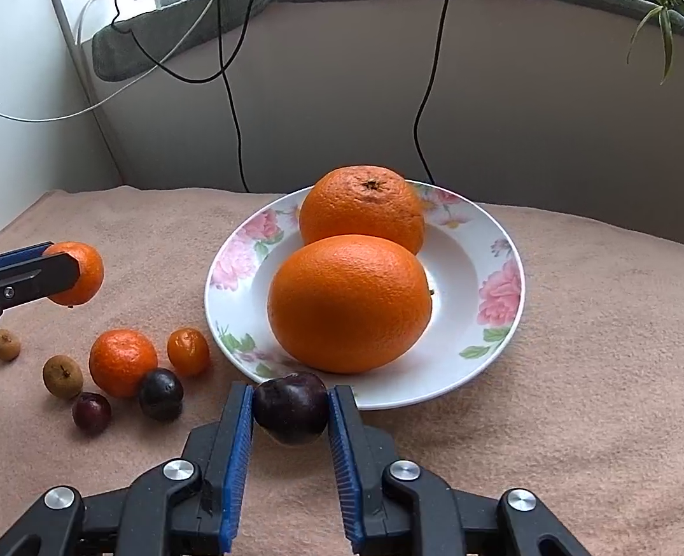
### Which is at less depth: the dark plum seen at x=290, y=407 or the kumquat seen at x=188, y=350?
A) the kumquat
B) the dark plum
B)

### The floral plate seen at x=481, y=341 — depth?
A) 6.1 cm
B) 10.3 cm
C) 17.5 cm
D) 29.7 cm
C)

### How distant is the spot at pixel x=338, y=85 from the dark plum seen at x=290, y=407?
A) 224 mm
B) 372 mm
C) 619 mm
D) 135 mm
B)

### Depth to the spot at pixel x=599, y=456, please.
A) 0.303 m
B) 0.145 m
B)

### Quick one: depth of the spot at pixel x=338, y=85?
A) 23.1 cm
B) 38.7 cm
B)

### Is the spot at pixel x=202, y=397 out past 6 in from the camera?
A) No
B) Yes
B)

